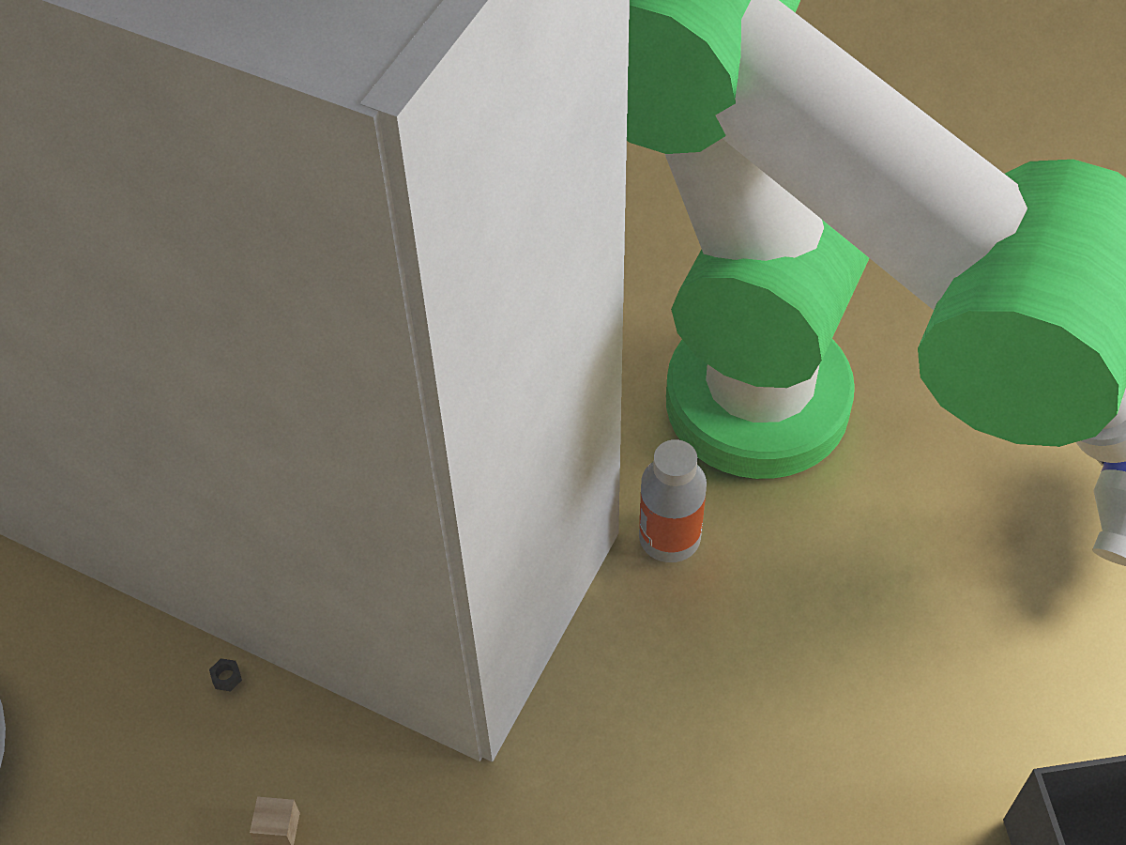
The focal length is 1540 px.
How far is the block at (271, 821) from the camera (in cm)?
101.5
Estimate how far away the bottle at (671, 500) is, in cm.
108.3
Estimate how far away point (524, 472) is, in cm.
86.5
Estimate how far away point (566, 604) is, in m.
1.077
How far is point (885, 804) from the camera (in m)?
1.026
